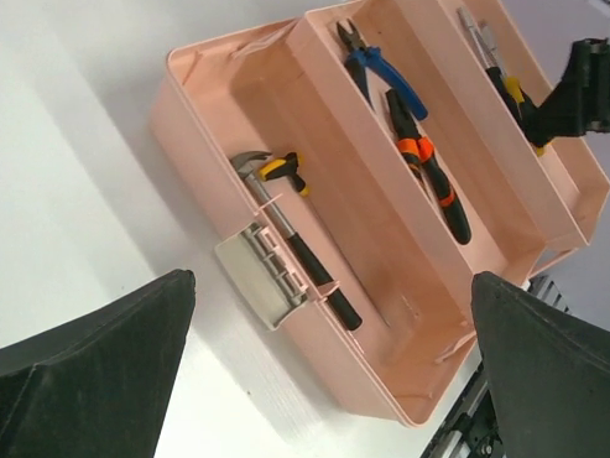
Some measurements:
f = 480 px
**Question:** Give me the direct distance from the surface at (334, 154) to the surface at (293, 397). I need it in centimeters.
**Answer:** ~28.2 centimeters

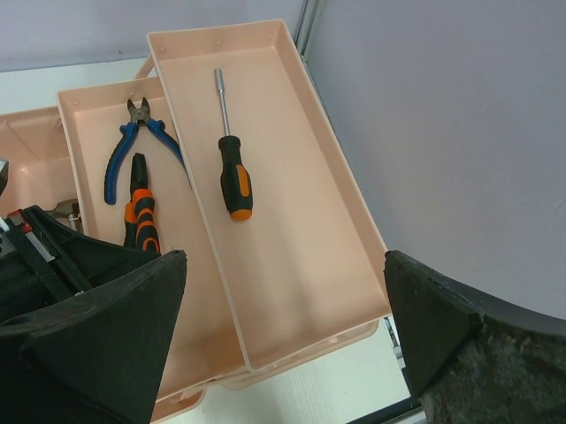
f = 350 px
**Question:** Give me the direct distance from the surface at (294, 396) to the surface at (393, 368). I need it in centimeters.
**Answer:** ~16.3 centimeters

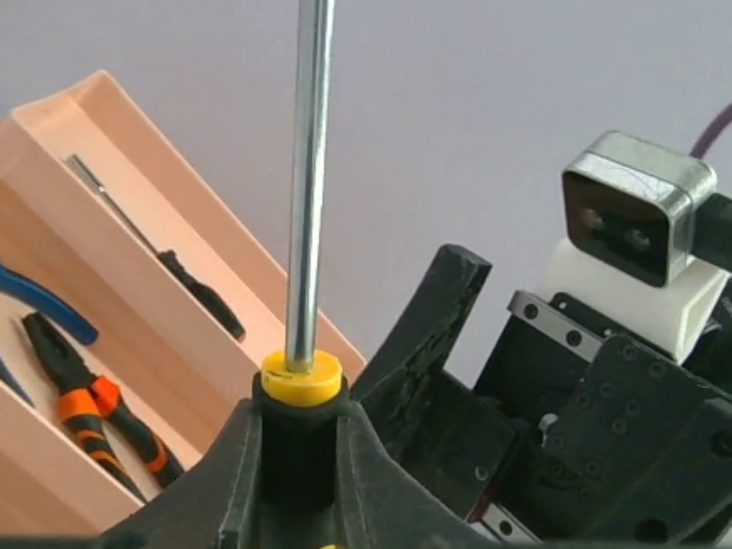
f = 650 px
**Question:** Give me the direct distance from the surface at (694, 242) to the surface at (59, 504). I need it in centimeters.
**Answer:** ~40.7 centimeters

